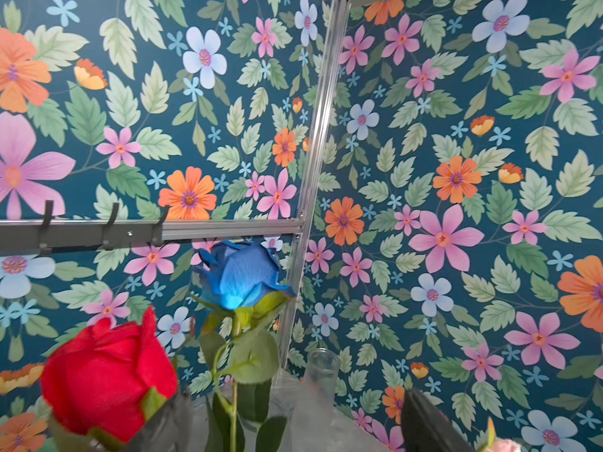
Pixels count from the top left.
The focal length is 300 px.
distance from point (192, 3) to the red rose at (108, 379), in mm? Reply in plain English.
Just about 563 mm.
distance from point (428, 202) to point (0, 252), in mm? Reply in plain English.
Just about 731 mm.
distance from point (139, 153) to point (146, 258), in mm? Reply in plain English.
Just about 179 mm.
